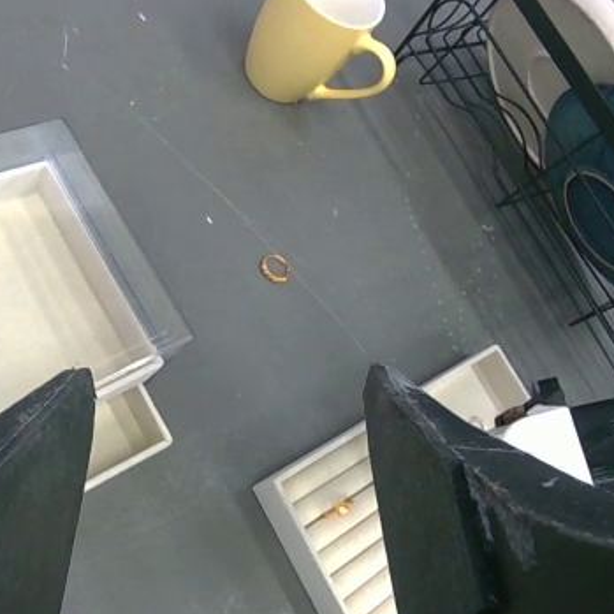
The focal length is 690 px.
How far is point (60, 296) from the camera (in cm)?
37.9
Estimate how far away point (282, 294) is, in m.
0.496
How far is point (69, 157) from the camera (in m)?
0.347
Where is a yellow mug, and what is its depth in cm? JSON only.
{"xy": [324, 6], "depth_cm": 52.6}
